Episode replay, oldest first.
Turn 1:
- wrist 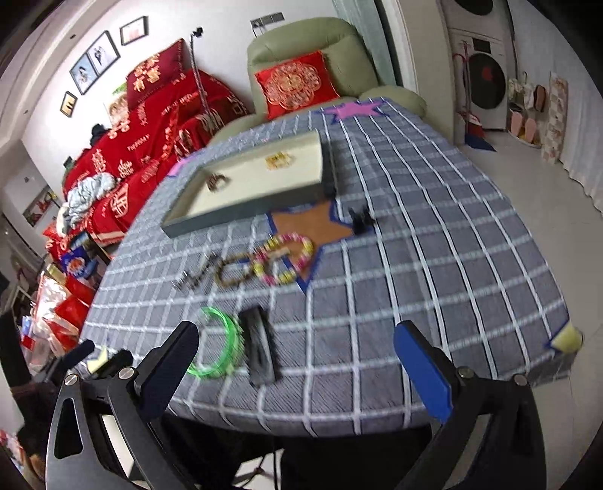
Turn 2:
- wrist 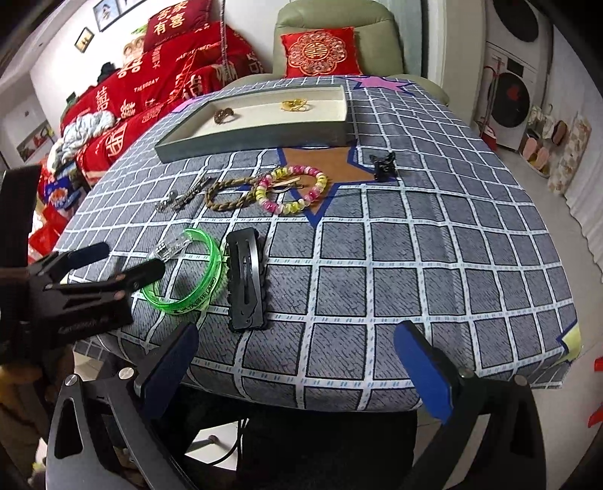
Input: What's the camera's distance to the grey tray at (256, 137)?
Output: About 26.3 cm.
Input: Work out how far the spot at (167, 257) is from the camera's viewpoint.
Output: Roughly 19.2 cm.
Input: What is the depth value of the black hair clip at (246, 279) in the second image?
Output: It's 16.4 cm away.
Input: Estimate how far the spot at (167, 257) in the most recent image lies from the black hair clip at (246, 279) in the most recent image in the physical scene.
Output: It comes to 8.8 cm.
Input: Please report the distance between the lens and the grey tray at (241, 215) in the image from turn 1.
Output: Estimated at 32.9 cm.
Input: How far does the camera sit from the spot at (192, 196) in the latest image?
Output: The camera is 24.0 cm from the spot at (192, 196) in the latest image.
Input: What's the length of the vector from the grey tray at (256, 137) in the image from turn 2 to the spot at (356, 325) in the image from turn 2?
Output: It comes to 24.7 cm.
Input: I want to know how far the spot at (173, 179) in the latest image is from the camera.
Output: The camera is 27.0 cm from the spot at (173, 179) in the latest image.
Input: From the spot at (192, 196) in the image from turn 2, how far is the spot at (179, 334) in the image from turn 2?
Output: ~19.4 cm
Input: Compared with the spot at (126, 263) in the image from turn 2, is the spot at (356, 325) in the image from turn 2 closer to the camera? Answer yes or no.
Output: yes
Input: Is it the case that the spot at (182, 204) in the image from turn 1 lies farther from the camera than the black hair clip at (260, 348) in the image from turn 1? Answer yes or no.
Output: yes
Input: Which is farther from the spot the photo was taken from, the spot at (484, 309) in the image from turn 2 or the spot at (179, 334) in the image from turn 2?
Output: It would be the spot at (484, 309) in the image from turn 2.
